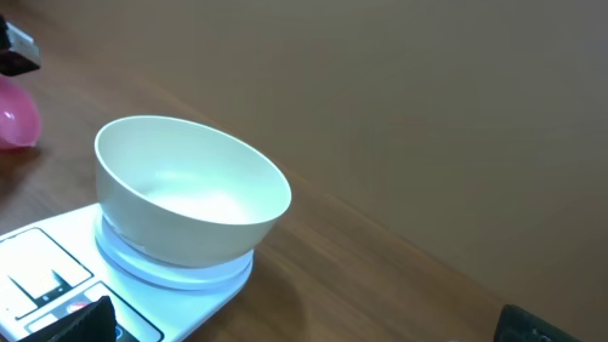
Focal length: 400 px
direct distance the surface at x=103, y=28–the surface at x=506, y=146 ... 77.2 cm
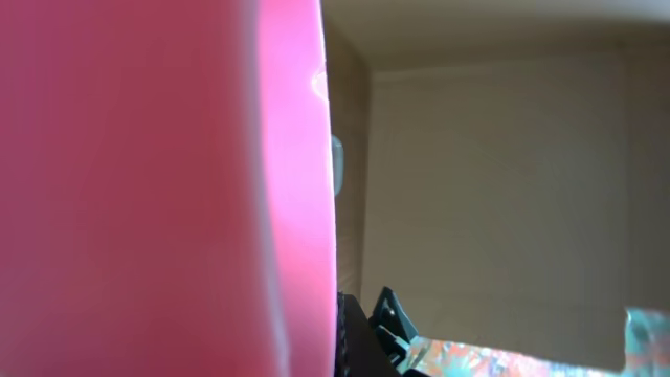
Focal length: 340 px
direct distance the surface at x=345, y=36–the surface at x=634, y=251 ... 90.4 cm
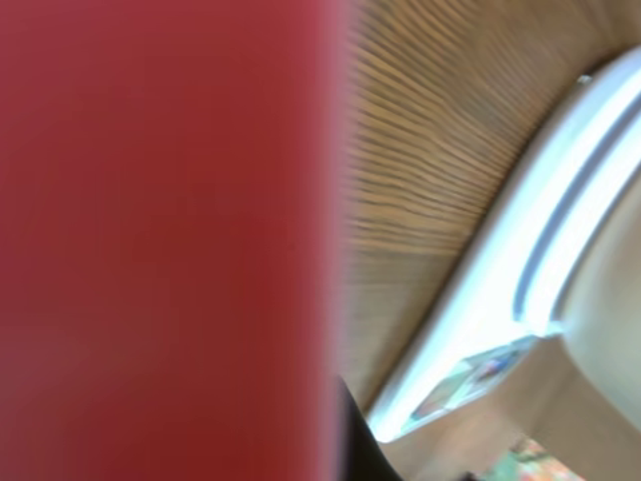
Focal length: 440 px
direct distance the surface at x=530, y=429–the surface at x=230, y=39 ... 101.6 cm
